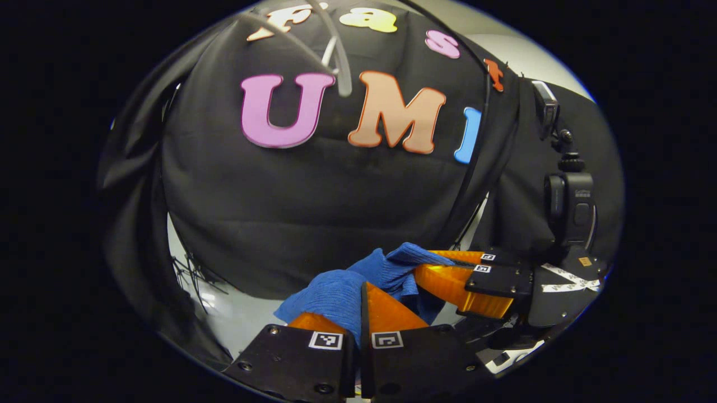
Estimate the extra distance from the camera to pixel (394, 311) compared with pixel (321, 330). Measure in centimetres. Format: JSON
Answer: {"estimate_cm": 2.3}
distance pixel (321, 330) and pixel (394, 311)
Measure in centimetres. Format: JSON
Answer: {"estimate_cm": 5.0}
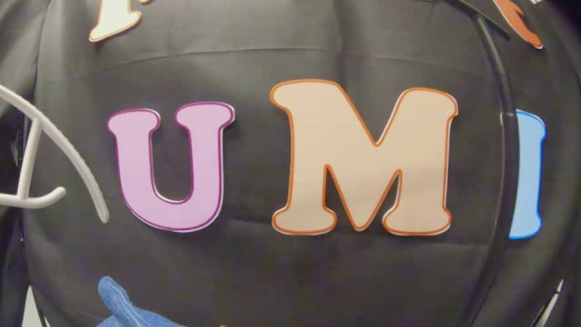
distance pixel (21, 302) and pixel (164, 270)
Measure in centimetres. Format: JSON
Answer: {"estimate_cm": 53.5}
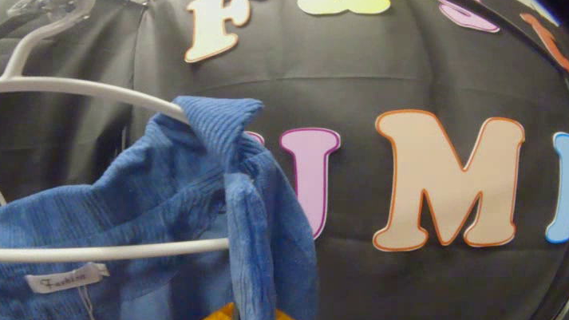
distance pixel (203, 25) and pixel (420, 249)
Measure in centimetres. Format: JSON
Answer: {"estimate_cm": 85.5}
